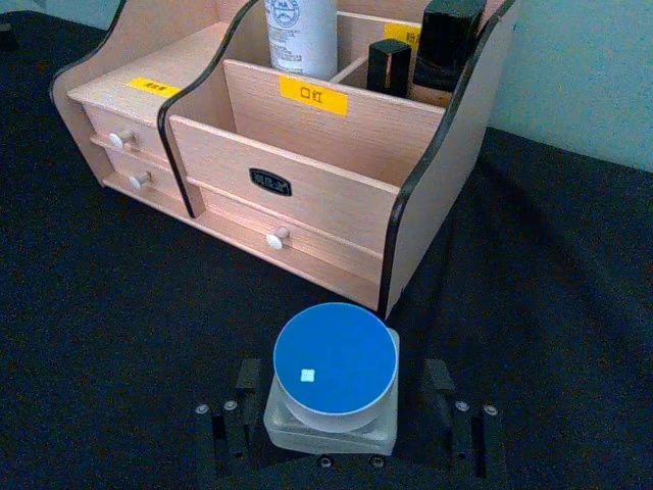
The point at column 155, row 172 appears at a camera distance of 31.2 cm.
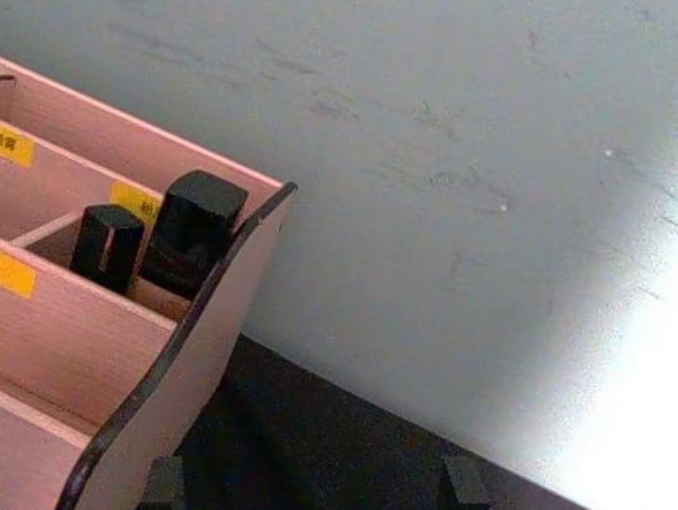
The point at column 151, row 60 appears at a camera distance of 40.4 cm.
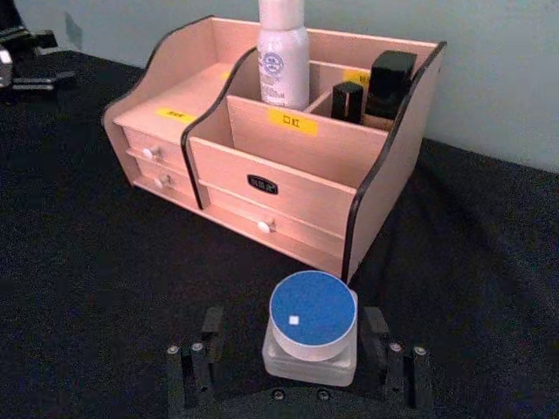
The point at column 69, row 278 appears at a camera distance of 31.2 cm.
